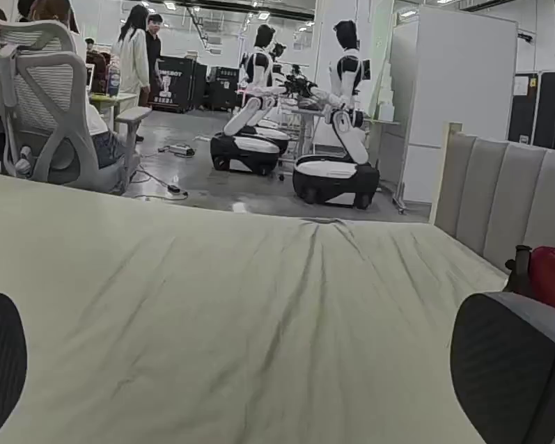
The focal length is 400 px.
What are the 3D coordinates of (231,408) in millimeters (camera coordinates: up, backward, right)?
(-256, -512, -55)

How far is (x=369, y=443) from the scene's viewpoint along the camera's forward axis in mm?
476

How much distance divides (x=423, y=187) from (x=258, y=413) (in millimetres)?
3159

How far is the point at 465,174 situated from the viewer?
3.981 ft

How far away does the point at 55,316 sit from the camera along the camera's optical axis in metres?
0.60

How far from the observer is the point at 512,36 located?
2.89m

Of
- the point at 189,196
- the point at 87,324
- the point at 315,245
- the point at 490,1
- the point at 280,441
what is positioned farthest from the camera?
the point at 490,1

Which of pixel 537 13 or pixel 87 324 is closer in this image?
pixel 87 324

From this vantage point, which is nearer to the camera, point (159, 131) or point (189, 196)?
point (189, 196)

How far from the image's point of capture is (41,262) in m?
0.75

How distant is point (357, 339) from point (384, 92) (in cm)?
344.4

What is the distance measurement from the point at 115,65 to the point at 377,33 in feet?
9.25

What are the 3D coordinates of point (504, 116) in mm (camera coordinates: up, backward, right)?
(808, -3125, 2055)

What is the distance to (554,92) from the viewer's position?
11.695 feet

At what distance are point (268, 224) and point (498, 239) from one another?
2.274 feet

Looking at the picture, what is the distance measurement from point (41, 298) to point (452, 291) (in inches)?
34.37

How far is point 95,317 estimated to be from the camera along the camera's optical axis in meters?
0.63

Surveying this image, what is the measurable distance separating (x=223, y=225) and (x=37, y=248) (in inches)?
21.35

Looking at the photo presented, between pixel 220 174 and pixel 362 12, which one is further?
pixel 362 12

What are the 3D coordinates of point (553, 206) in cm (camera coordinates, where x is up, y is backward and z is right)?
(-0.9, -82.9, 66.4)

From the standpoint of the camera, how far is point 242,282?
34.05 inches

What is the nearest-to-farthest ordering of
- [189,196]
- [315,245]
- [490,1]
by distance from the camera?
[315,245] → [189,196] → [490,1]

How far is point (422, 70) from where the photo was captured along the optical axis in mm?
3022
